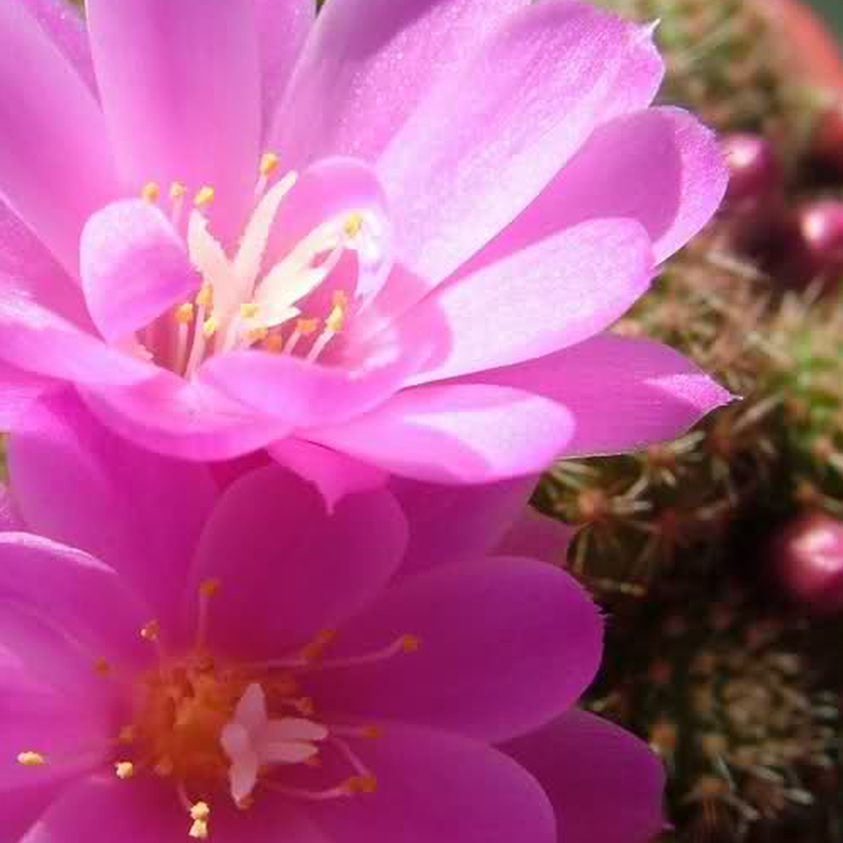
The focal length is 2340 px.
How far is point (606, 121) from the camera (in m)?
0.097
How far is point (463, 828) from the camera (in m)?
0.094
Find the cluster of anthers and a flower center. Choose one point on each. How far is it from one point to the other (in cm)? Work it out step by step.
Cluster of anthers: pixel (238, 721), depth ~ 9.6 cm
Flower center: pixel (256, 279), depth ~ 10.3 cm
Difference across the image ~ 1.9 cm
Depth difference = 10.3 - 9.6 = 0.7 cm
Straight-line distance = sqrt(difference across the image**2 + depth difference**2) = sqrt(1.9**2 + 0.7**2) = 2.0 cm
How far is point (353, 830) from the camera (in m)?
0.098
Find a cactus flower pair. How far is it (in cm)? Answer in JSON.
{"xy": [228, 479], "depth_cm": 9.7}
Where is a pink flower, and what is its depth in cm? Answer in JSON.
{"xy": [258, 189], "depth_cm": 10.4}
